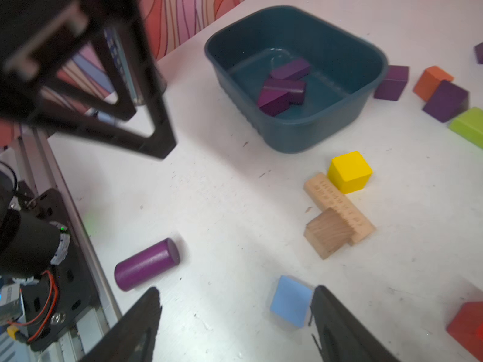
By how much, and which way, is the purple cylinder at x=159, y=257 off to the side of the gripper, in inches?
Left by 3.2 inches.

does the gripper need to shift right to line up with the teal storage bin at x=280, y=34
Yes.

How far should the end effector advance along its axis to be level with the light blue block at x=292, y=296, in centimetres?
5.9 centimetres.

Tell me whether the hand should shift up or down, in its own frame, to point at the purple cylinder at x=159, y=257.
Down.

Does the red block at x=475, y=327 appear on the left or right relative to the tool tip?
Right.

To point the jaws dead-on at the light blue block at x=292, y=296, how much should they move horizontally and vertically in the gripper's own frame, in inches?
Right by 2.0 inches; down by 3.1 inches.

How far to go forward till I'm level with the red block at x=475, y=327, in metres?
0.023 metres.

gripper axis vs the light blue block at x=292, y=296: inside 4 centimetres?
No.

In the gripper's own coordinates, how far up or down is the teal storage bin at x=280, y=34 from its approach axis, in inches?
Up by 5.7 inches.

